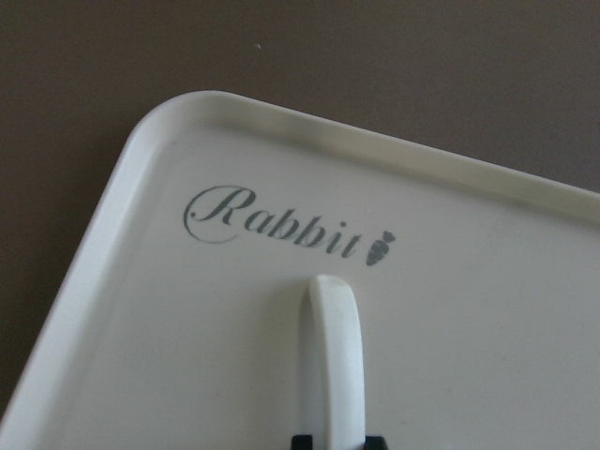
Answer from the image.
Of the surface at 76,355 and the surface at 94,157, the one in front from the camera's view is the surface at 76,355.
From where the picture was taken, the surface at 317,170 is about 190 millimetres away.
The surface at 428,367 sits 168 millimetres from the camera.
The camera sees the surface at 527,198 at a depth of 187 millimetres.
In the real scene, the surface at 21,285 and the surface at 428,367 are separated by 164 millimetres, point to point.
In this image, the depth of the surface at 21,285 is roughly 172 millimetres.
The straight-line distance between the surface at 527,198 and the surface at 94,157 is 189 millimetres.
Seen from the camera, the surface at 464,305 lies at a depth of 176 millimetres.
